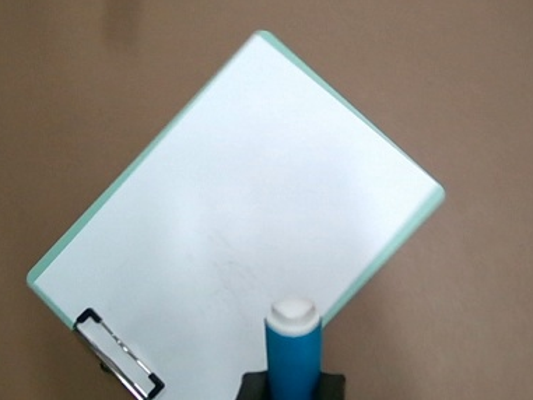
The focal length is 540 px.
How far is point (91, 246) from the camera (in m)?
0.476
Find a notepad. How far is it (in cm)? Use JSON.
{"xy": [267, 196], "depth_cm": 46.9}
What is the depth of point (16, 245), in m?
0.484
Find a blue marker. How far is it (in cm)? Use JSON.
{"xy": [293, 320], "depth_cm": 14.4}
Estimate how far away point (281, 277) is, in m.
0.460
